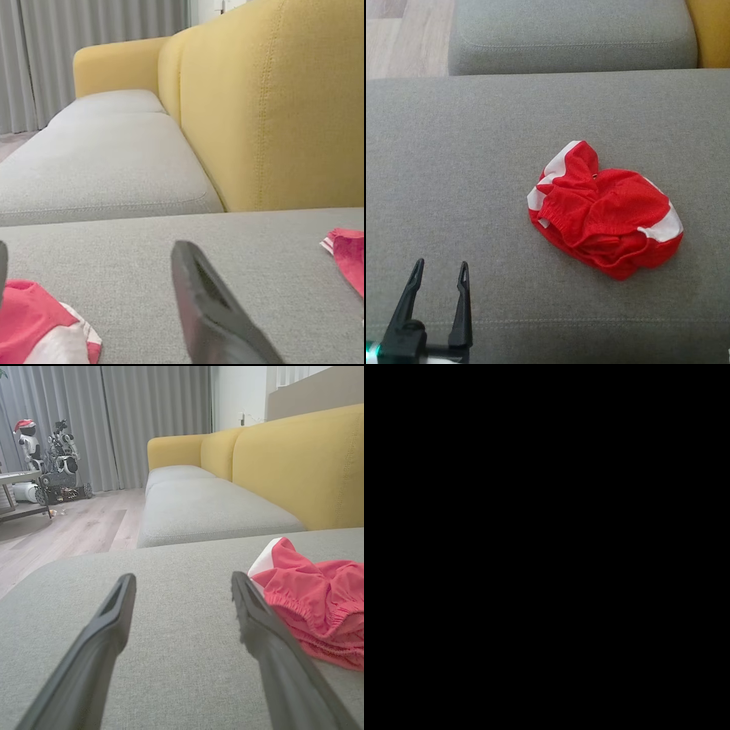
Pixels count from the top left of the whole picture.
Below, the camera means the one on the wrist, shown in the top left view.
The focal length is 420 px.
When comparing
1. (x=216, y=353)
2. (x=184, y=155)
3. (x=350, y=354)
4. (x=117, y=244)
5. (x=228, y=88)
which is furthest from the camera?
(x=184, y=155)

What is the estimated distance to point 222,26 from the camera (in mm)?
1040

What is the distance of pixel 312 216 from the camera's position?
584 millimetres

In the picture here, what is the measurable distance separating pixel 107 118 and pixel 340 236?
1342 mm

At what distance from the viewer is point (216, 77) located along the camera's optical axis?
0.952 meters

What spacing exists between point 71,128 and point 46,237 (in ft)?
3.269

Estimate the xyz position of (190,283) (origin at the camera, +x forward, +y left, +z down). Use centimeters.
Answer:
(9.5, -0.2, 2.3)

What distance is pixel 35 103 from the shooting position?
381.1 centimetres

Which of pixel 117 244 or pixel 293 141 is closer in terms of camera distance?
pixel 117 244

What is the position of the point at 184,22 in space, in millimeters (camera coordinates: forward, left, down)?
(3797, -1, -1361)

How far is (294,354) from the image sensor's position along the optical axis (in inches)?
12.35

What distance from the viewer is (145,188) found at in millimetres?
816

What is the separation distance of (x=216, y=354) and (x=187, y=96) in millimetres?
1474

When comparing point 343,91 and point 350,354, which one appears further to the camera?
point 343,91

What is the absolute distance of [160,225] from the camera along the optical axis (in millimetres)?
547

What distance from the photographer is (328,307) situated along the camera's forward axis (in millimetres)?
367

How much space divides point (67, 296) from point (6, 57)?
3.822m

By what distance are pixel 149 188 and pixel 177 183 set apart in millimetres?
63

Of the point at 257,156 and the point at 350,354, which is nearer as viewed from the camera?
the point at 350,354

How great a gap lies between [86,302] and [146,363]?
0.301 ft

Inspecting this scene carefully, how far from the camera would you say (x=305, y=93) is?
0.687m

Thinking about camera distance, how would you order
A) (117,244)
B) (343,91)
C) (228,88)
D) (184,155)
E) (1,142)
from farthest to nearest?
(1,142) > (184,155) > (228,88) > (343,91) > (117,244)

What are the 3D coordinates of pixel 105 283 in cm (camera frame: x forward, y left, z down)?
(39.3, 7.2, 9.8)
